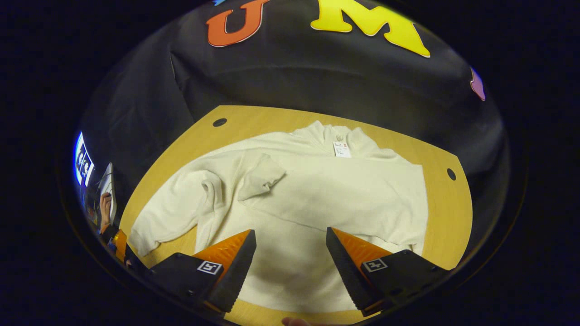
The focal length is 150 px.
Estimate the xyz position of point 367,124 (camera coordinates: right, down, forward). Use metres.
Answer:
(0.267, -0.169, 0.437)

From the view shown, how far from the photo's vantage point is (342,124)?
43.5 cm

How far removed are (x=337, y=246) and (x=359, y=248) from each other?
0.020 m

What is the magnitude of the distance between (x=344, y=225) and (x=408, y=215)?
149 millimetres

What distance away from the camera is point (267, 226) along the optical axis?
0.752ft

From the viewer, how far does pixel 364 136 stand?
36.1 cm

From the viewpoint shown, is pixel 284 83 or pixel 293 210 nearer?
pixel 293 210

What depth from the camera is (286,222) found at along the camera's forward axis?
233 millimetres

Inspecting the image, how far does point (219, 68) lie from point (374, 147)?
683 mm

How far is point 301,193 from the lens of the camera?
0.267 meters

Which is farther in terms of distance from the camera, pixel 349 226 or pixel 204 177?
pixel 204 177

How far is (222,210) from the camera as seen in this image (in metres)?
0.227

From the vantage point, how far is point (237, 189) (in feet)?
0.906

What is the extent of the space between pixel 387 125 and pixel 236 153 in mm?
496

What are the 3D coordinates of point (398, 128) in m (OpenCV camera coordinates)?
(0.387, -0.155, 0.399)

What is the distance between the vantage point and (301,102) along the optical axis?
47.5 centimetres

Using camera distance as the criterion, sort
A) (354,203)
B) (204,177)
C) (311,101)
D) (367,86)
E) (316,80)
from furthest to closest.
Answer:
(311,101), (316,80), (367,86), (204,177), (354,203)

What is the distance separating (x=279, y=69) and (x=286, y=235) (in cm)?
53.4

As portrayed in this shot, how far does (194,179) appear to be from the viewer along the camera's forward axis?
0.297 m

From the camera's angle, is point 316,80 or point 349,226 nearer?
point 349,226

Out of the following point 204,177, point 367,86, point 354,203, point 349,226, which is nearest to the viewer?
point 349,226

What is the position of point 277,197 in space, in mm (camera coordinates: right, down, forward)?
(-24, 64, 263)

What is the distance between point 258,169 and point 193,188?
173mm
